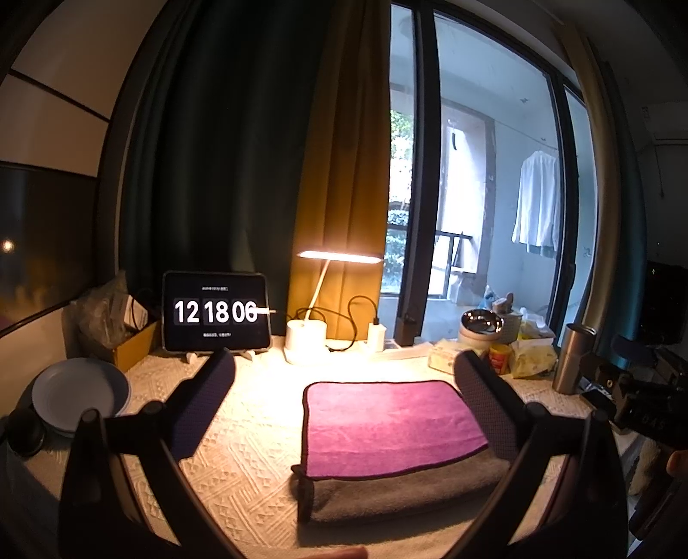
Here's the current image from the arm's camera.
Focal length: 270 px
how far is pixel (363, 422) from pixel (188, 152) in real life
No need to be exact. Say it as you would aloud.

sixty-seven centimetres

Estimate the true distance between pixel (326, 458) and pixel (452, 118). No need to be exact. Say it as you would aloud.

two hundred sixty-nine centimetres

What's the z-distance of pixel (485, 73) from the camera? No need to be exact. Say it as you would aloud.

one hundred seventy-four centimetres

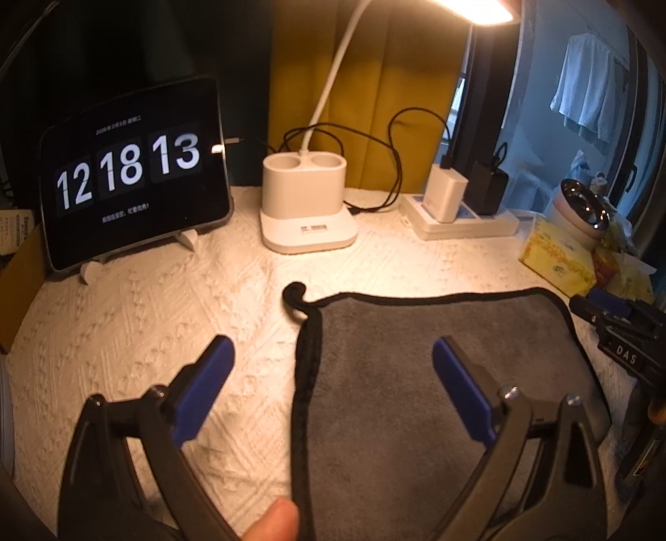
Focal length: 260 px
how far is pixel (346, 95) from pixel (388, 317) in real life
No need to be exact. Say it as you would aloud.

twenty-five centimetres

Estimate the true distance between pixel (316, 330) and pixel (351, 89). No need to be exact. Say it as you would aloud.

twenty-six centimetres

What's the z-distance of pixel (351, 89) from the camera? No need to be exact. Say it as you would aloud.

twenty-four centimetres

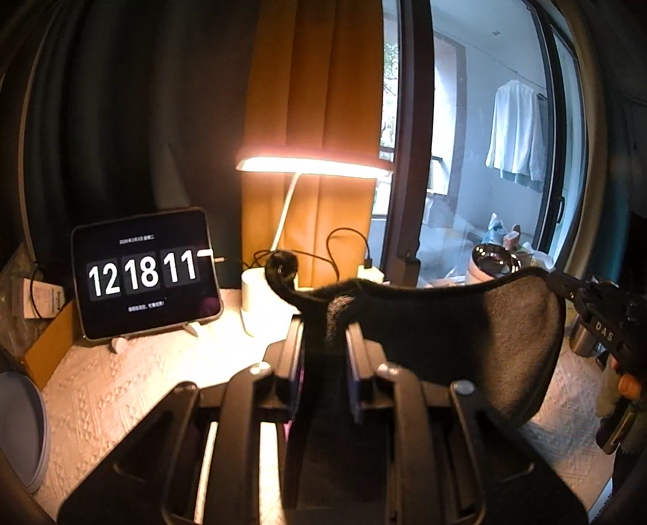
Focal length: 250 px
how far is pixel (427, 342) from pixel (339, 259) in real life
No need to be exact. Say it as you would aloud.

thirty-three centimetres

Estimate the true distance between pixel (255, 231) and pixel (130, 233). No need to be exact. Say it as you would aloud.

twenty-two centimetres

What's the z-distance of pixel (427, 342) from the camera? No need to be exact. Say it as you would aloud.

thirteen centimetres

